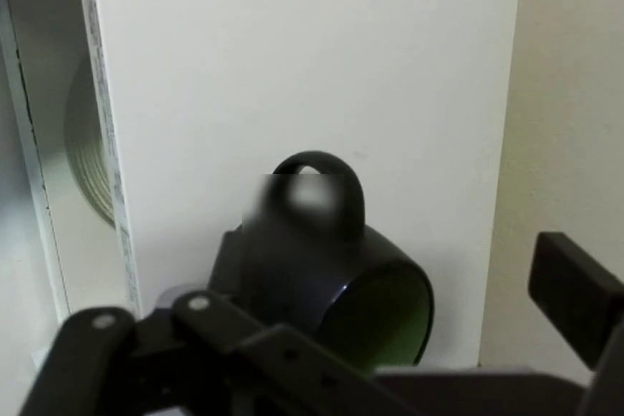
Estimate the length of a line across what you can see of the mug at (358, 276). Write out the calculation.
True size ≈ 11.9 cm
Edge pixels: (256, 212), (432, 323)
Size in the image = √((432 - 256)² + (323 - 212)²) = 208 px
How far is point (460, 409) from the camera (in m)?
0.085
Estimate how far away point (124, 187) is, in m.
0.288
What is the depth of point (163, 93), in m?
0.287
